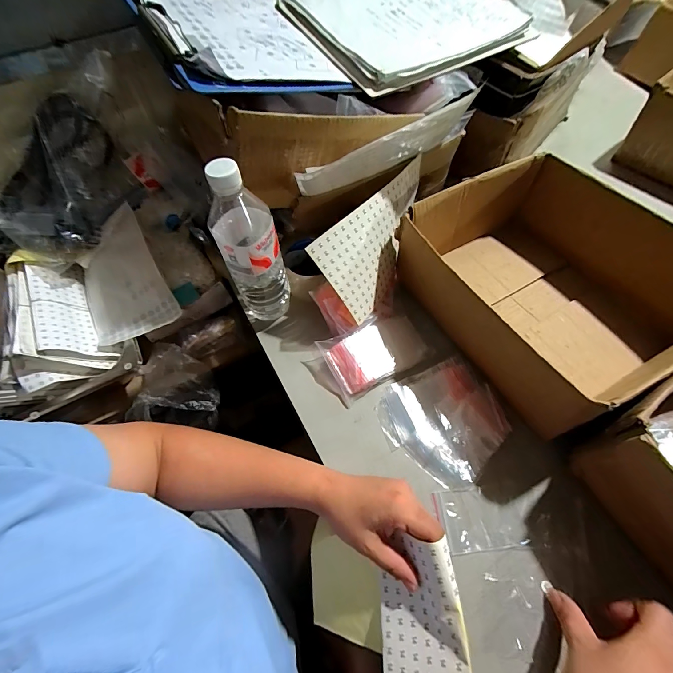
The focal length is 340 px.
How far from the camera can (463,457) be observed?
0.38 metres

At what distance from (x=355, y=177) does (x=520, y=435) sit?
386mm

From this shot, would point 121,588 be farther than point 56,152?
No

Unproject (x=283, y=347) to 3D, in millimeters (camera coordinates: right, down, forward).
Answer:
(-76, 15, 483)

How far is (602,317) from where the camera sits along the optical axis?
0.47 metres

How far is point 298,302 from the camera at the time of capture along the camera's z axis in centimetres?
52.0

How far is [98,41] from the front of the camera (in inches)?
18.30

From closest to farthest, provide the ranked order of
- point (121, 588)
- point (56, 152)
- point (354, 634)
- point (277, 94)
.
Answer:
point (121, 588)
point (354, 634)
point (277, 94)
point (56, 152)

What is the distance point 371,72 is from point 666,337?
1.603ft

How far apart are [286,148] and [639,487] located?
1.603ft

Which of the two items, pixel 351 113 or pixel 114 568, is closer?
pixel 114 568

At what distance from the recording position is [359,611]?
13.41 inches

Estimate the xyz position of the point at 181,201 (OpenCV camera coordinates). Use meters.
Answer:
(-0.259, -0.225, 0.566)

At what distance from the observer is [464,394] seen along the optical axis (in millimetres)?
419

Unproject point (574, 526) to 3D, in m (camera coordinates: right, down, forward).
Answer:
(0.250, 0.200, 0.356)

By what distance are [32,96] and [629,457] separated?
0.83 meters

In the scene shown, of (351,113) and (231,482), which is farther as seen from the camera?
(351,113)

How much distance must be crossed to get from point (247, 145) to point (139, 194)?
1.026 ft

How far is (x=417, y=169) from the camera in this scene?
0.50 m

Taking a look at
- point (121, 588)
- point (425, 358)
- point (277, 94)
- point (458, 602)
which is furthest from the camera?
point (425, 358)

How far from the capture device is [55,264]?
1.709ft

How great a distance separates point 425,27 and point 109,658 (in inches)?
28.36

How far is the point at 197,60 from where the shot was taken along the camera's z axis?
0.34 m
